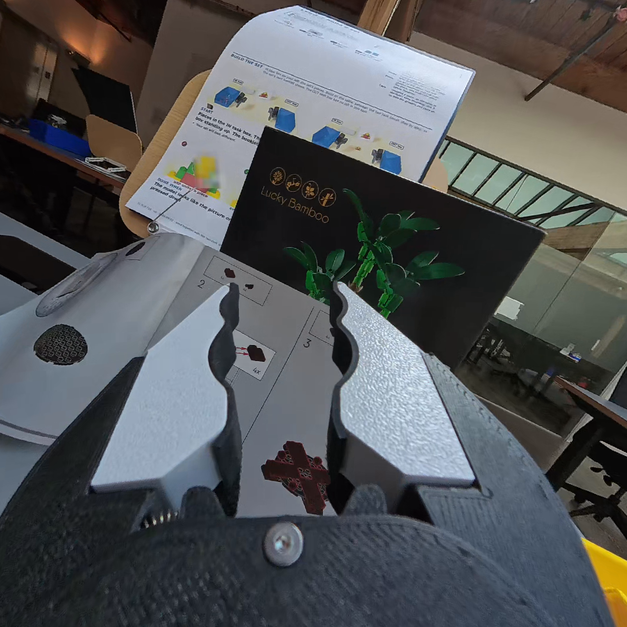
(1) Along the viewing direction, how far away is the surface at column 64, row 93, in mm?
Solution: 4449 mm
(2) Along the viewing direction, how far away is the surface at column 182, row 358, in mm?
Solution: 90 mm
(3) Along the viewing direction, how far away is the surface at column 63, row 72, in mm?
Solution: 4521 mm
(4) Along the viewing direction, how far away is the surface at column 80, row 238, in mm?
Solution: 2822 mm
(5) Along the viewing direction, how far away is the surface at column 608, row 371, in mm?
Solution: 3948 mm
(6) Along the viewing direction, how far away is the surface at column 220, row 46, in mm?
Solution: 4251 mm
